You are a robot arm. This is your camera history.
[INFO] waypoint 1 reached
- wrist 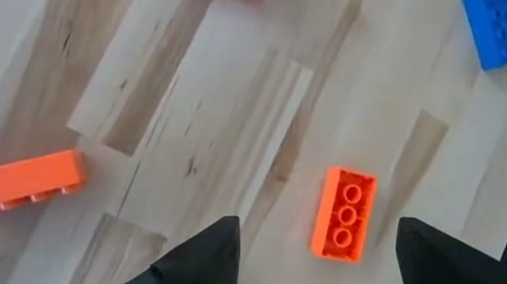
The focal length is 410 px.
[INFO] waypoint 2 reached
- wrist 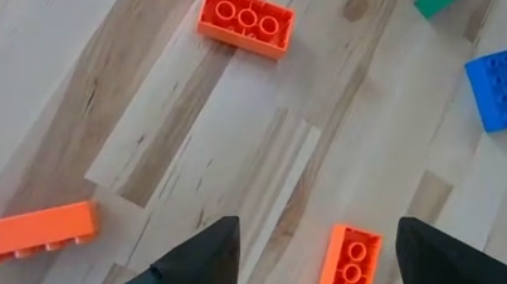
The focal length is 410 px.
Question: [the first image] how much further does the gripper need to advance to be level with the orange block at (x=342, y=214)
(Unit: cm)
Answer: 17.5 cm

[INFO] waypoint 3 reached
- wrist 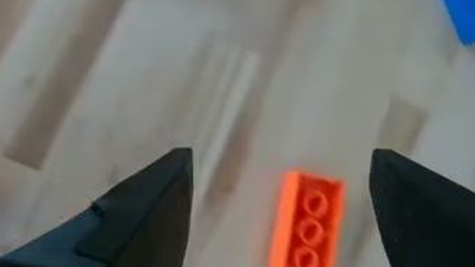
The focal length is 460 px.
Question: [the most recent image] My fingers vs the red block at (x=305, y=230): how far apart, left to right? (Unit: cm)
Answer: 2.3 cm to the right

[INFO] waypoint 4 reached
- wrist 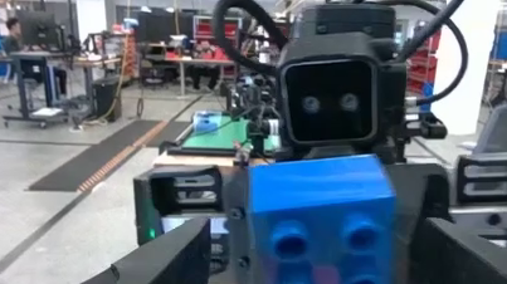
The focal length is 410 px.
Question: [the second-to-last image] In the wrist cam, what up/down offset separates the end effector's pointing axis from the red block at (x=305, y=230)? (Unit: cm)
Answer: 11.5 cm down

